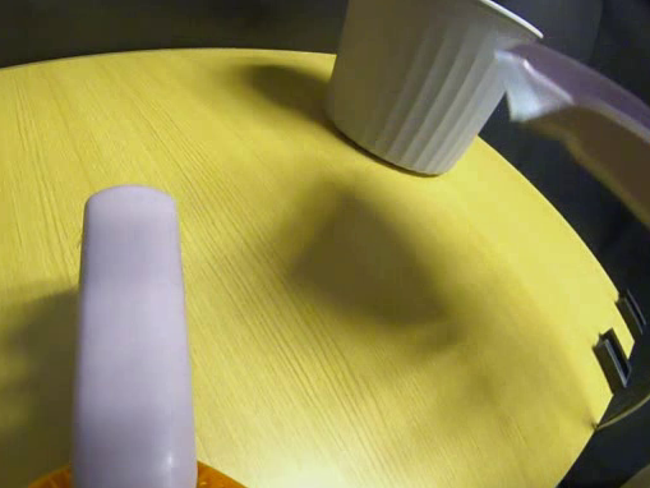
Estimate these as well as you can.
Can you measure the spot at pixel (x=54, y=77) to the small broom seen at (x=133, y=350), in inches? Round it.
17 in
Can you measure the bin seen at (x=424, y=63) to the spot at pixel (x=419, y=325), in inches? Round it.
10 in
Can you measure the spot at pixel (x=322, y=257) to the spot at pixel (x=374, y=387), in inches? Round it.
5 in
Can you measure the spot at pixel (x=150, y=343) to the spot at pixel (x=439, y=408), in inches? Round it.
9 in
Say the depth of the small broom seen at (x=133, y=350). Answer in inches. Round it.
4 in
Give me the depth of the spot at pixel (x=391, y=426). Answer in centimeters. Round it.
24 cm
